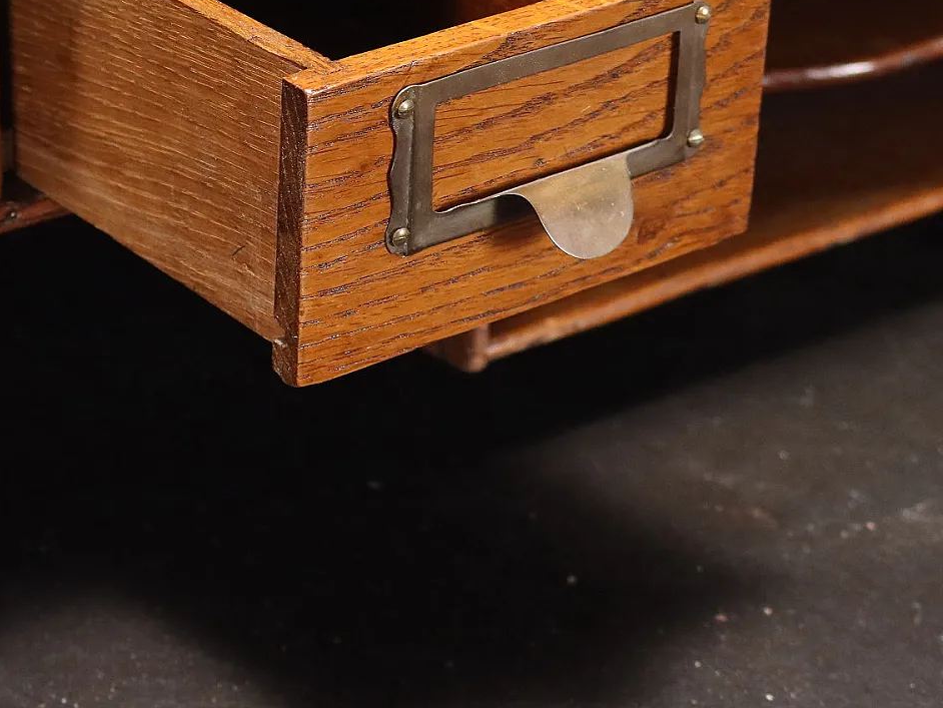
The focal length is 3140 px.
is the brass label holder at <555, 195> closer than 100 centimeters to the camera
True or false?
true
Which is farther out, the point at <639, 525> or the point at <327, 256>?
the point at <639, 525>
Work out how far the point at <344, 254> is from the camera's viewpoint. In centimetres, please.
67 centimeters
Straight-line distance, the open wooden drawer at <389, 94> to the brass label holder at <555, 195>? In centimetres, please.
6 centimeters
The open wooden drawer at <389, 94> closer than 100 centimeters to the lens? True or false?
true
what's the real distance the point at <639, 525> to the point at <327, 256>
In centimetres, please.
21 centimeters
